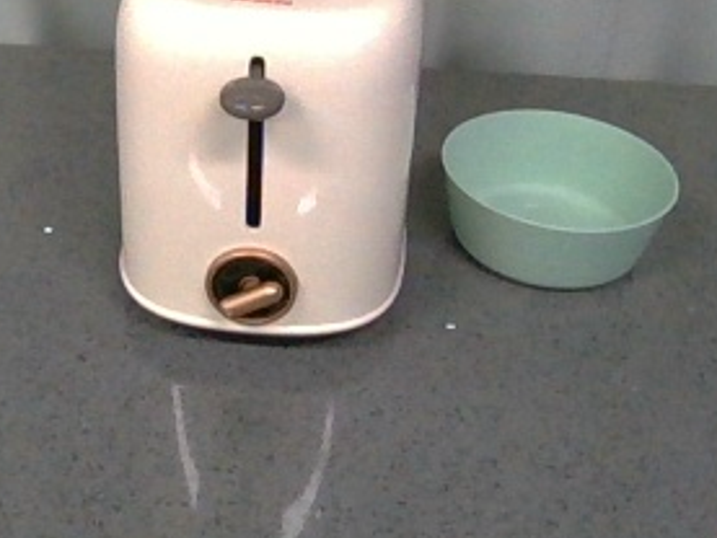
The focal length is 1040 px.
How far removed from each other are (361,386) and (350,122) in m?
0.124

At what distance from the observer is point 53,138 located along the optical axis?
0.625 metres

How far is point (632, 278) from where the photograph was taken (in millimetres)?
548

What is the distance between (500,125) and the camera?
1.928ft

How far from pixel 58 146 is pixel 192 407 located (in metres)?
0.246

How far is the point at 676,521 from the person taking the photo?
0.415m

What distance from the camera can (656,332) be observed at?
0.511 metres

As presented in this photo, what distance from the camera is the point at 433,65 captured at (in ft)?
2.469

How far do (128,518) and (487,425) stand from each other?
0.509 ft

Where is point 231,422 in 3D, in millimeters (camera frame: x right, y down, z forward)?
(-54, 64, 436)

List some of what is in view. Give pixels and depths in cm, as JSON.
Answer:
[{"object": "toaster", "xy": [265, 120], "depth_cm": 39.6}]

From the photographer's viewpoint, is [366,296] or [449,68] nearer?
[366,296]

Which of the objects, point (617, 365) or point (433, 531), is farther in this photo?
point (617, 365)

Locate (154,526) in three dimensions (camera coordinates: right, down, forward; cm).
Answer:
(-7.7, 9.6, 38.9)

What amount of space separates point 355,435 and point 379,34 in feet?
0.540

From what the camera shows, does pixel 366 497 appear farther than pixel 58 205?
No

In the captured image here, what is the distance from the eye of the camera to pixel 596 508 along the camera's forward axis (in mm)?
416

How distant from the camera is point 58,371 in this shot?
1.486ft
